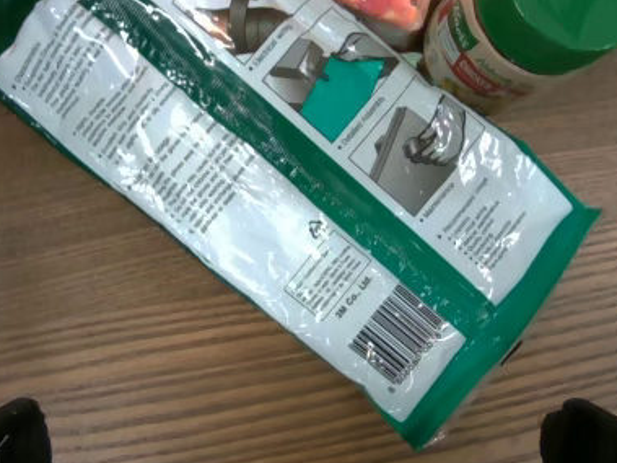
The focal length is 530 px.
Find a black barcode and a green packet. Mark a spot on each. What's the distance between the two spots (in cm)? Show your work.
Black barcode: pixel (394, 338), depth ≈ 23.1 cm
Green packet: pixel (370, 211), depth ≈ 22.4 cm
Difference across the image ≈ 5.6 cm
Depth difference = 23.1 - 22.4 = 0.7 cm
Straight-line distance = √(difference across the image² + depth difference²) = √(5.6² + 0.7²) = 5.6 cm
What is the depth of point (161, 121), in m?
0.218
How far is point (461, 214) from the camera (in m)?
0.229
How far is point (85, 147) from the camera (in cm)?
22.3
